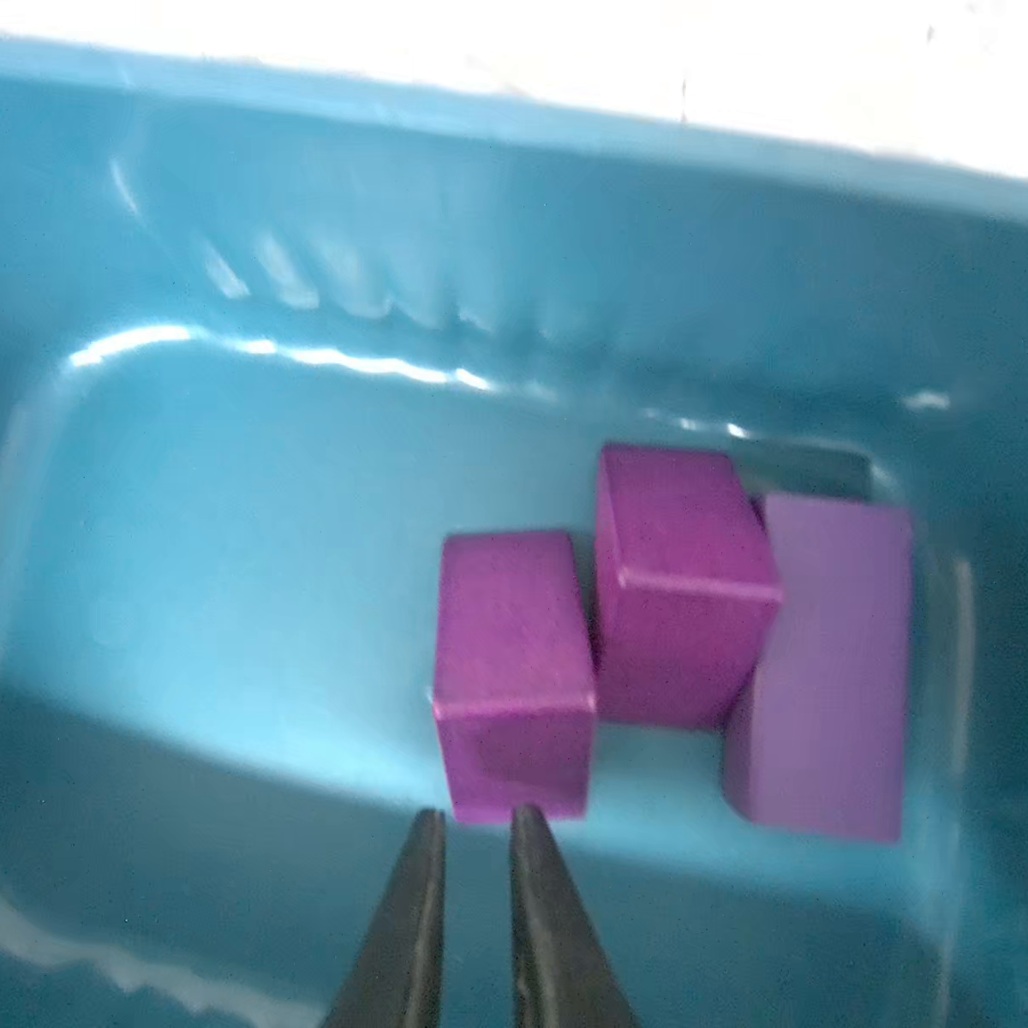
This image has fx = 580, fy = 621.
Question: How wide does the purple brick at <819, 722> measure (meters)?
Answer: About 0.027 metres

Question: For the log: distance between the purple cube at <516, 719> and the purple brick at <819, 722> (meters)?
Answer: About 0.058 metres

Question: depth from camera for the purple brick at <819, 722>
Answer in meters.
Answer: About 0.108 metres

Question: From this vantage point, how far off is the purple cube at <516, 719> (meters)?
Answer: About 0.100 metres

